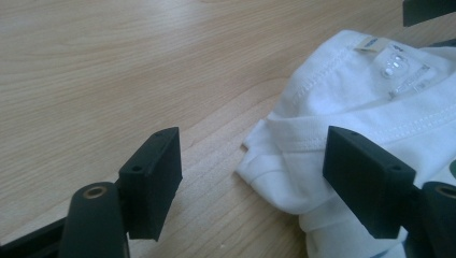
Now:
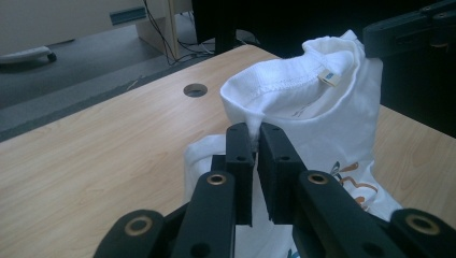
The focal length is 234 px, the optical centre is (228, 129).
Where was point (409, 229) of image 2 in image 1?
on the gripper
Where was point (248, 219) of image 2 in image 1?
on the gripper
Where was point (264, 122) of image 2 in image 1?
moved
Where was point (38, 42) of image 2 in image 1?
out of view
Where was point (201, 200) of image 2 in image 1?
on the gripper
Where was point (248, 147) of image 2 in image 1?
on the gripper
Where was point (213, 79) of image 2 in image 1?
out of view
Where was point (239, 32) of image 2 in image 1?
out of view
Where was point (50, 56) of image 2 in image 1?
out of view
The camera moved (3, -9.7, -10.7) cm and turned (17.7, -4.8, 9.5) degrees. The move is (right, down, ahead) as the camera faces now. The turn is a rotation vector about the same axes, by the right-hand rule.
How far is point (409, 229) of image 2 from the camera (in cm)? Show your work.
In image 1: it moves with the camera, so can't triangulate
Depth by eye ~ 5.3 cm
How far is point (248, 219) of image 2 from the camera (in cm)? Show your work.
In image 1: it moves with the camera, so can't triangulate
Depth by eye ~ 8.0 cm
